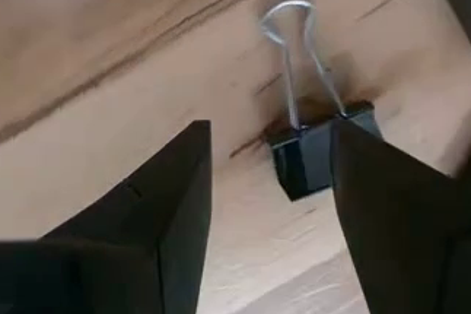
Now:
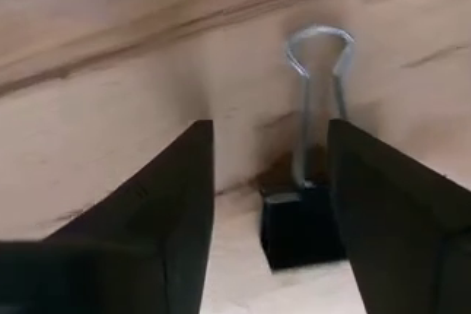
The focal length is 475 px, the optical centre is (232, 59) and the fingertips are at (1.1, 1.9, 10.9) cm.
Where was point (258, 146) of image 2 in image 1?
[258, 108]
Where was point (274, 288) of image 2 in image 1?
[298, 217]
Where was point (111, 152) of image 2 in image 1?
[144, 137]
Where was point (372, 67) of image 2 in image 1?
[335, 24]
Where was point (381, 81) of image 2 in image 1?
[345, 33]
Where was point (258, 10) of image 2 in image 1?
out of view
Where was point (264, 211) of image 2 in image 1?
[275, 156]
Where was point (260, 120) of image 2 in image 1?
[255, 88]
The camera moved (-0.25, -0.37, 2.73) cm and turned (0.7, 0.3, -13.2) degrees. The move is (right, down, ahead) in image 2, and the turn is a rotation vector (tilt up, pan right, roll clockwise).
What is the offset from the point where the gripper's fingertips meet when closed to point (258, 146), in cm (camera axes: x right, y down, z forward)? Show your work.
In image 1: (258, 108)
Lens distortion: small
Corrected for the turn = (258, 108) rotated by (-0.7, -0.3, 13.2) degrees = (243, 118)
Shift in y = 118 - 146 = -28 px
Pixels from centre = 118 - 59 = 59 px
Depth = (focal length * move down - pixels from centre * move ahead) / shift = (475 * (-0.37) - 59 * 2.73) / (-28) = (-175.75 - 161.07) / (-28) = -336.82 / (-28) = 12.0 cm
Right of the camera = (x - centre x) * depth / focal length = (258 - 232) * 12.0 / 475 = 0.7 cm
Down from the camera = (y - centre y) * depth / focal length = (146 - 59) * 12.0 / 475 = 2.2 cm
Offset = (right, down, depth) - fingertips = (0.7, 2.2, 12.0) - (1.1, 1.9, 10.9) = (-0.4, 0.3, 1.1) cm
Would the fingertips close on that exact spot? maybe
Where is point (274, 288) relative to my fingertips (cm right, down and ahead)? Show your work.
In image 1: (298, 217)
Lens distortion: small
Corrected for the turn = (298, 217) rotated by (-0.7, -0.3, 13.2) degrees = (257, 234)
Shift in y = 234 - 288 = -54 px
Pixels from centre = 234 - 59 = 175 px
Depth = (focal length * move down - pixels from centre * move ahead) / shift = (475 * (-0.37) - 175 * 2.73) / (-54) = (-175.75 - 477.75) / (-54) = -653.5 / (-54) = 12.1 cm
Right of the camera = (x - centre x) * depth / focal length = (274 - 232) * 12.1 / 475 = 1.1 cm
Down from the camera = (y - centre y) * depth / focal length = (288 - 59) * 12.1 / 475 = 5.8 cm
Offset = (right, down, depth) - fingertips = (1.1, 5.8, 12.1) - (1.1, 1.9, 10.9) = (0.0, 3.9, 1.2) cm
Would the fingertips close on that exact spot? no
